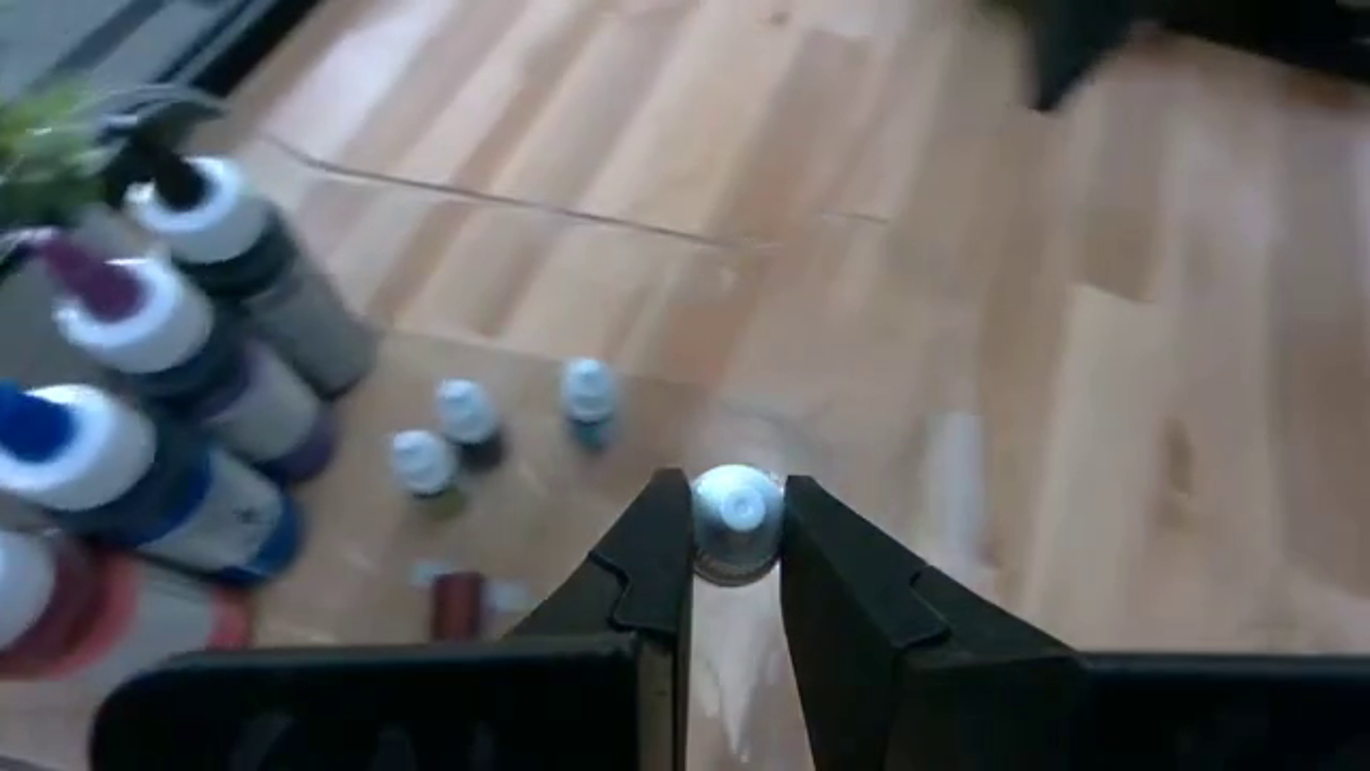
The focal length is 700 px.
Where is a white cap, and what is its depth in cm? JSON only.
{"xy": [739, 493], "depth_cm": 9.7}
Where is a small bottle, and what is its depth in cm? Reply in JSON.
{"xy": [135, 485], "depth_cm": 17.0}
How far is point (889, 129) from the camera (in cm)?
34.8
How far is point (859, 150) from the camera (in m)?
0.341
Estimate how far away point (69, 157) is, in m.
0.197
